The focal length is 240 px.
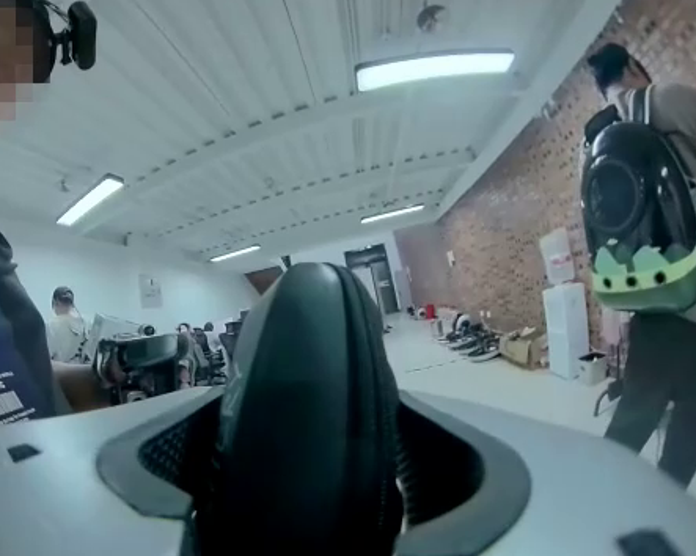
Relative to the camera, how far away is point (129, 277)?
2887 millimetres

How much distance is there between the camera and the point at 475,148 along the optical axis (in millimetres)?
3204

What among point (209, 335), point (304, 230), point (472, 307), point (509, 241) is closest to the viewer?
point (509, 241)

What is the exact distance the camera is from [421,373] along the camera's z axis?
3077mm

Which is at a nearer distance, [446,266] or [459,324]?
[459,324]

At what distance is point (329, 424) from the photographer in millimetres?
91

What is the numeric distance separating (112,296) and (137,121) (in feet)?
8.89

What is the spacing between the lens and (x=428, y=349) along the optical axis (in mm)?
4115

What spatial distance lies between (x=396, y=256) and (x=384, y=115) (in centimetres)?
656.9

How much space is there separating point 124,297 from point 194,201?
193.0cm

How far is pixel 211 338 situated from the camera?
12.951 ft

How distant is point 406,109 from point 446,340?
12.427 ft

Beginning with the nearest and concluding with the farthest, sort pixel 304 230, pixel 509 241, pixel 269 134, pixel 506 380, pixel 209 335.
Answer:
pixel 269 134 < pixel 506 380 < pixel 509 241 < pixel 209 335 < pixel 304 230

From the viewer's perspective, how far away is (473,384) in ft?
7.81

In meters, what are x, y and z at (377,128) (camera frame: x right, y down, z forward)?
(0.389, -1.707, 2.492)

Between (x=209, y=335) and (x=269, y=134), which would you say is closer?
(x=269, y=134)

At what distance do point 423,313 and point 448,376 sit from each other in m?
4.60

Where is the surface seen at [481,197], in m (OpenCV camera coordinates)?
(2.058, -1.209, 3.399)

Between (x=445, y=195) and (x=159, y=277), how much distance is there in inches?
228.63

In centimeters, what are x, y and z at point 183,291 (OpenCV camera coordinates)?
(-326.9, 27.2, 402.2)

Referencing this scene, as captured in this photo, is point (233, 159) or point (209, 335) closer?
point (233, 159)

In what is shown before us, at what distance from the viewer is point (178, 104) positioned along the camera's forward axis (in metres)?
1.36

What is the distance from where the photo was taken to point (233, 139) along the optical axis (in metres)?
1.93
